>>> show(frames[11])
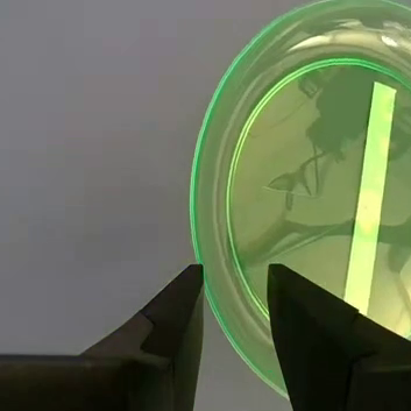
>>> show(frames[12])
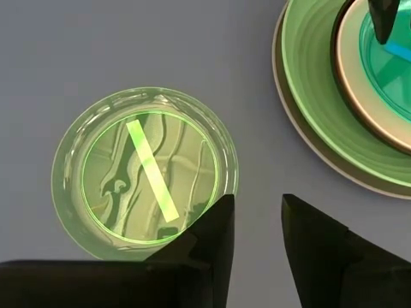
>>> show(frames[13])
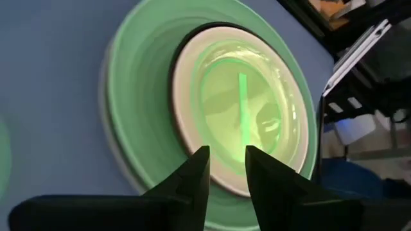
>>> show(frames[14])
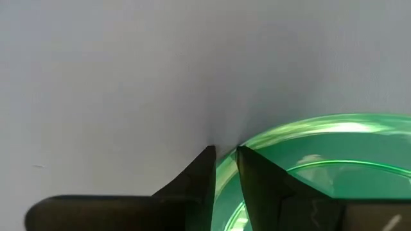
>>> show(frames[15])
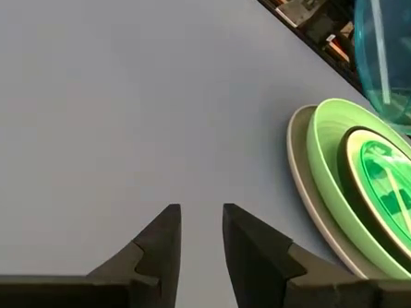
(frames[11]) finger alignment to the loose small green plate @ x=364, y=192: right 5.6 cm, then up 1.2 cm
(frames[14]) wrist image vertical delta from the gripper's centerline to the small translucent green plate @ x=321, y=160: down 0.3 cm
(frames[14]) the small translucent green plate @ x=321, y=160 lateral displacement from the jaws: right 5.0 cm
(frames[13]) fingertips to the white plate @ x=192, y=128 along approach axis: 6.5 cm
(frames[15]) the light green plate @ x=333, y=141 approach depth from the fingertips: 24.0 cm
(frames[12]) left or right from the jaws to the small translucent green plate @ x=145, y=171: left
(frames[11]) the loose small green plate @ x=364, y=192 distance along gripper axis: 4.8 cm
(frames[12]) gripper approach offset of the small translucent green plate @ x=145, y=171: 13.0 cm
